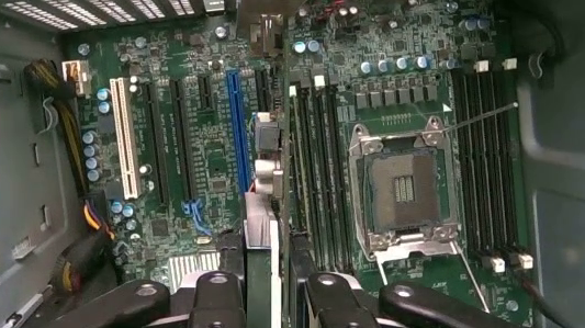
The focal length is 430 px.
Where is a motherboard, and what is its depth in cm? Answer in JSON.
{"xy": [405, 155], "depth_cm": 31.7}
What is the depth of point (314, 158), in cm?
31.8
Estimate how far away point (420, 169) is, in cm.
31.7
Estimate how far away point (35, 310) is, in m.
0.230
